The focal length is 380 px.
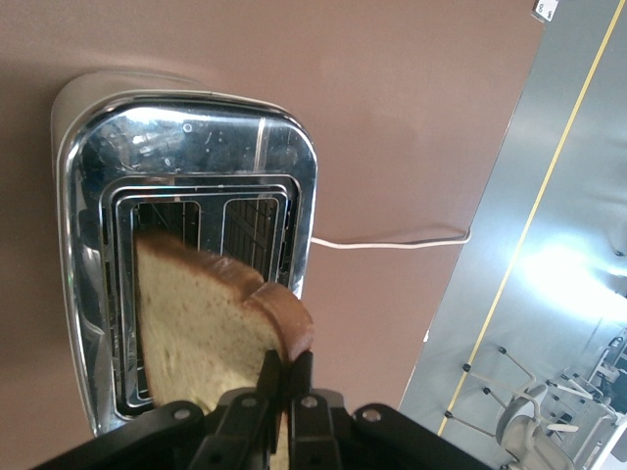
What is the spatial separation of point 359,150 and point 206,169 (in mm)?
327

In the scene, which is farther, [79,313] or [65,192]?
[79,313]

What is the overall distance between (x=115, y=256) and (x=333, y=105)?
1.086ft

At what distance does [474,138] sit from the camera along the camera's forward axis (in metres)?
0.629

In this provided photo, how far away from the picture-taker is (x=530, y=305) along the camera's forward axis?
10.446 feet

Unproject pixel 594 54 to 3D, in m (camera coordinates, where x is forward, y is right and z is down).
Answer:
(2.235, 1.654, -1.084)

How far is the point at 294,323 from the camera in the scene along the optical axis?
0.154 m

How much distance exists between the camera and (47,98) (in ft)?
1.004

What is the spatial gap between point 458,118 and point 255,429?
59.1 cm

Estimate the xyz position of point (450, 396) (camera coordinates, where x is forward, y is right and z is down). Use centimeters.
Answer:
(299.3, 106.6, 126.9)

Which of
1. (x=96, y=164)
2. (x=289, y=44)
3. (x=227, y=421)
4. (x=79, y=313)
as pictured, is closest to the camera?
(x=227, y=421)

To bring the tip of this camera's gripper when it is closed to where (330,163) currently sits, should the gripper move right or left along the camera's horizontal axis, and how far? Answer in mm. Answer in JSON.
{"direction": "right", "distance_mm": 30}

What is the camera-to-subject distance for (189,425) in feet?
0.347

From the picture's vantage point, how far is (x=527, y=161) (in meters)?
2.294

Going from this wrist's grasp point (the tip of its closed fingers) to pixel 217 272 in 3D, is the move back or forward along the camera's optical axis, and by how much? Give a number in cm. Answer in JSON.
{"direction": "forward", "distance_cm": 2.1}

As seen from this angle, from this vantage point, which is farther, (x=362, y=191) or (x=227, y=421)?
(x=362, y=191)

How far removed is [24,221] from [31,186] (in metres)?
0.033

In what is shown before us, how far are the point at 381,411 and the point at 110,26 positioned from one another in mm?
356

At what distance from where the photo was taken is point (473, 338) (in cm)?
282.1

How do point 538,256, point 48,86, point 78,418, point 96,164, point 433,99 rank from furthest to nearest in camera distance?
point 538,256
point 433,99
point 78,418
point 48,86
point 96,164

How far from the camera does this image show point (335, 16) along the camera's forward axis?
1.363ft

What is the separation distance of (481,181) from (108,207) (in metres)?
0.645

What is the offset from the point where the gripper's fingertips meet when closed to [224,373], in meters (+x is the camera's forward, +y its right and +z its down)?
(0.024, -0.035, 0.009)

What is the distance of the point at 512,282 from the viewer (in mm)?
2823

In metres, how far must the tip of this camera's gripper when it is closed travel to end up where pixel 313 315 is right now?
0.427

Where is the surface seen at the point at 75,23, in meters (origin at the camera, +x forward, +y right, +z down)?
(0.298, -0.191, -0.169)

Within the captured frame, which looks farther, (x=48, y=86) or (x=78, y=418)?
(x=78, y=418)
